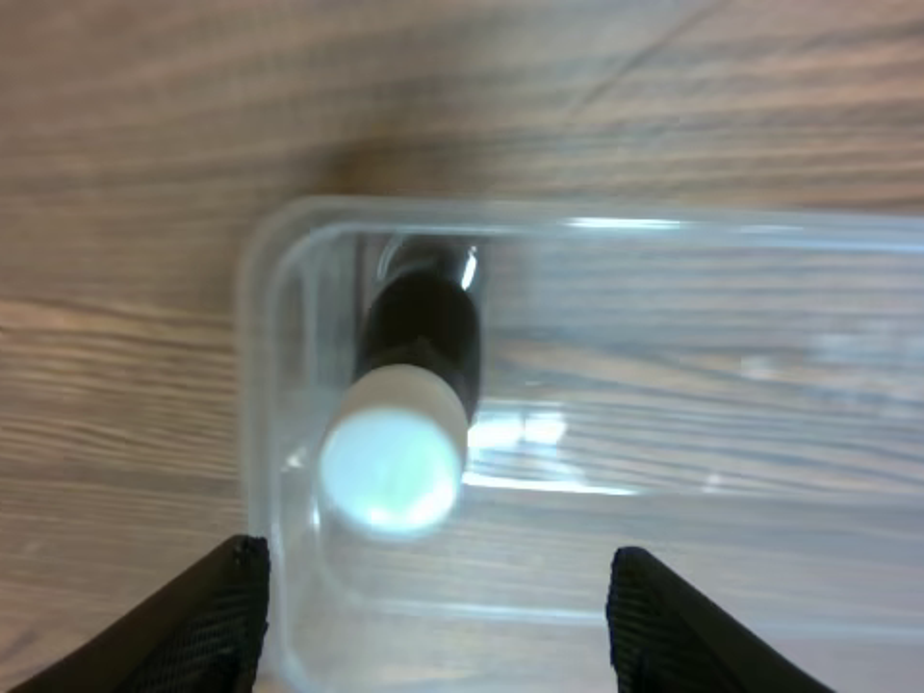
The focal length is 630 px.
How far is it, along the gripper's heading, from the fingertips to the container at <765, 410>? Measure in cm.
It's 13.5 cm.
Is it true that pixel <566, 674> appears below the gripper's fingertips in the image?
Yes.
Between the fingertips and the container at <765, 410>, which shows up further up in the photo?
The container at <765, 410> is further up in the photo.
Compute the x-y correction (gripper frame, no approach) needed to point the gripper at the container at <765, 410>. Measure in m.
Go 0.128 m right and 0.055 m down.
